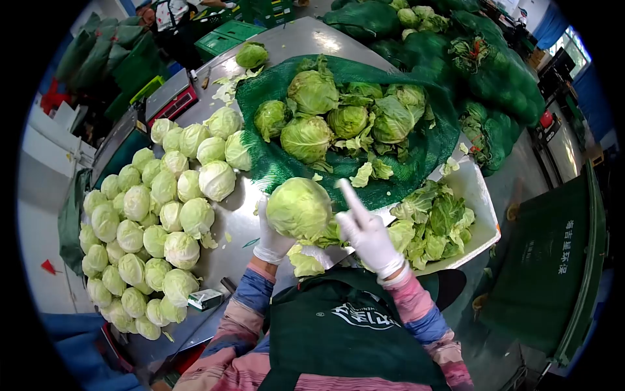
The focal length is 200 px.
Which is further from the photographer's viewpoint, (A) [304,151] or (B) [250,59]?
(B) [250,59]

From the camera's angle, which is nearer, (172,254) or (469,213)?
(172,254)

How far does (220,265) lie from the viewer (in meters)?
0.58

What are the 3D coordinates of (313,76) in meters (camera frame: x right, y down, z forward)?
(-0.018, -0.327, 0.463)

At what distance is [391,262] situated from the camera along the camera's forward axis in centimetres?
28.3

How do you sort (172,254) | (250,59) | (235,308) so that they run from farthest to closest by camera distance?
(250,59)
(172,254)
(235,308)

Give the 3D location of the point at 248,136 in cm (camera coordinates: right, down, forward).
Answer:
(-22.3, -19.3, 56.7)

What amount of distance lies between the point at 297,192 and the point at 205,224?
0.42m

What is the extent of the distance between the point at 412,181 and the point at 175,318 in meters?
0.92

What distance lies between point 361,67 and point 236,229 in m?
0.74

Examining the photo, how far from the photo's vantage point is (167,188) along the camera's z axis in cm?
51.7

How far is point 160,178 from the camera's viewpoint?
49.7 cm

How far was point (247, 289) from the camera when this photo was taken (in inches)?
13.19

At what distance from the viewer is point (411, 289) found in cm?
27.4

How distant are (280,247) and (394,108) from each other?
0.51 metres

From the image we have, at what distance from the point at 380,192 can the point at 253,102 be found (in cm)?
53.2

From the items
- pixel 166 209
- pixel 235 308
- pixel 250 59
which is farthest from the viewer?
pixel 250 59

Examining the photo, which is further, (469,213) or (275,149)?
(469,213)

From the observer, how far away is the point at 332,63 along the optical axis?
2.071 ft

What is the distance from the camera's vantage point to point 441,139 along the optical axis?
24.89 inches

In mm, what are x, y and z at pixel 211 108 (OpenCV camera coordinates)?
(-496, -412, 743)

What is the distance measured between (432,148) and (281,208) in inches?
23.00

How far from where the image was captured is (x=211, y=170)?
0.54 m
